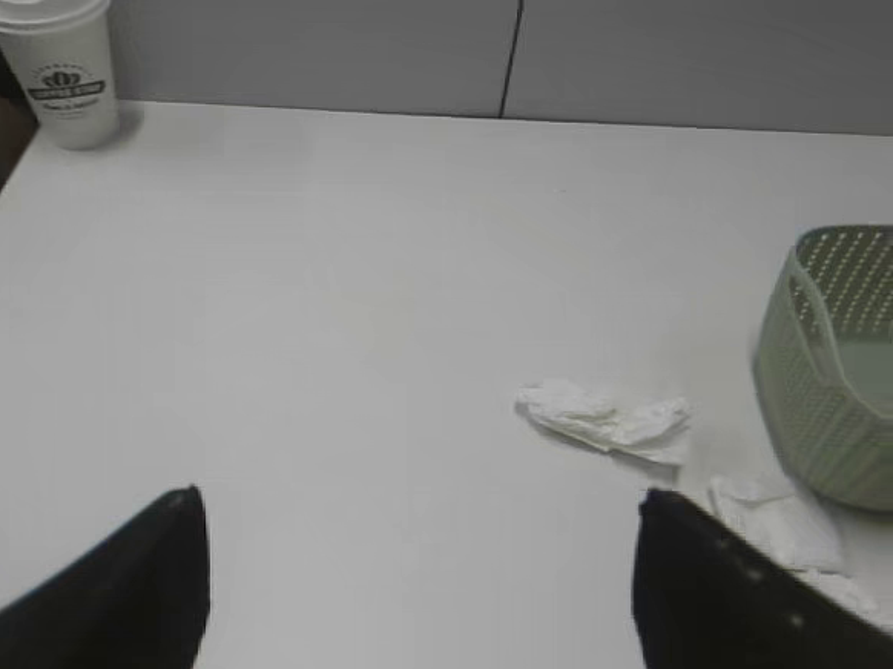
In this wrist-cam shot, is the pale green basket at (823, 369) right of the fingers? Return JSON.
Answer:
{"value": true}
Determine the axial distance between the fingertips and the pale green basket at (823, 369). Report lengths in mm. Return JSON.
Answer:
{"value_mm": 272}
